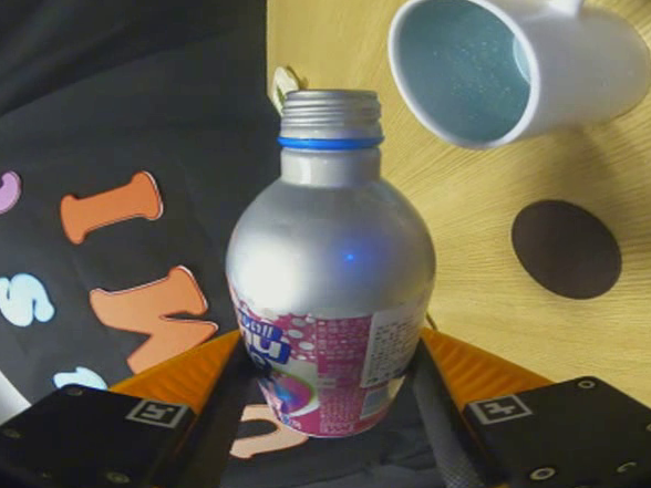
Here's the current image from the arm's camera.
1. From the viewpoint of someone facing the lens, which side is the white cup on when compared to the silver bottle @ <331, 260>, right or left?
left
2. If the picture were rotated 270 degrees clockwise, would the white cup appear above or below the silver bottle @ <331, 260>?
above
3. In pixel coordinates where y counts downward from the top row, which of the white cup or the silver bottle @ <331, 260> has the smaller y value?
the white cup
